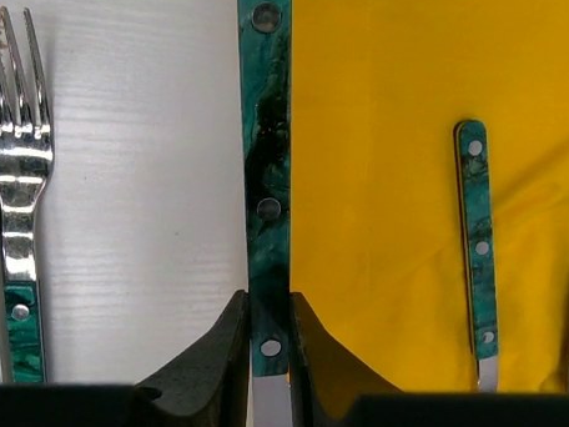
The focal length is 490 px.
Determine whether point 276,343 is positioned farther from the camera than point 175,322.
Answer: Nope
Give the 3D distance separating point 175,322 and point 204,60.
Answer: 11.2 cm
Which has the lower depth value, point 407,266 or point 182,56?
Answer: Point 182,56
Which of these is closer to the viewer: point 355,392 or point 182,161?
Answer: Point 355,392
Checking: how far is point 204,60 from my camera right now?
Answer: 19.1 cm
